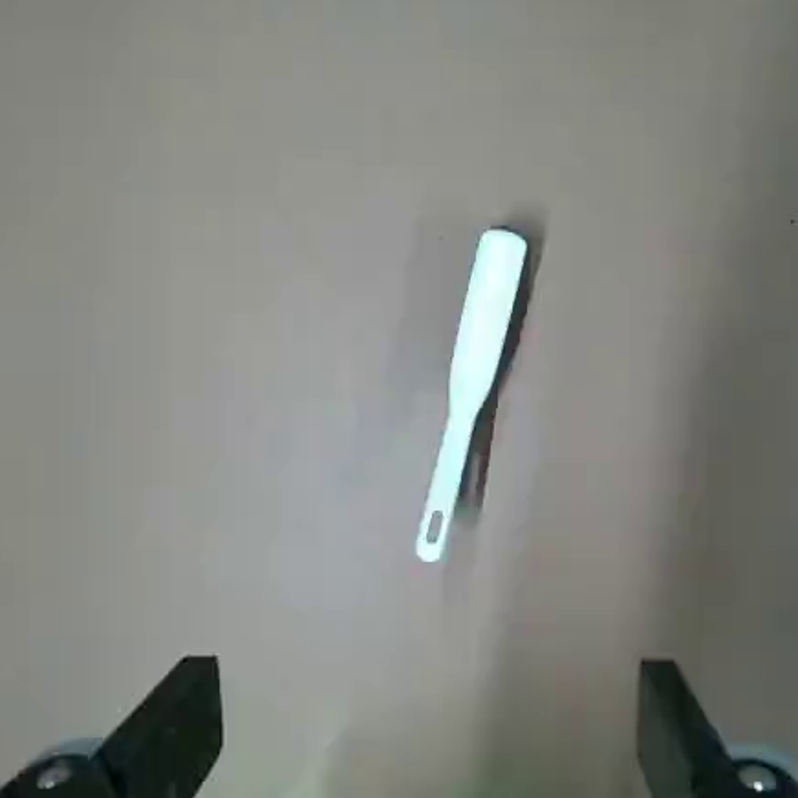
In this image, is the brush less than 80 cm from the tips of the fingers? -> Yes
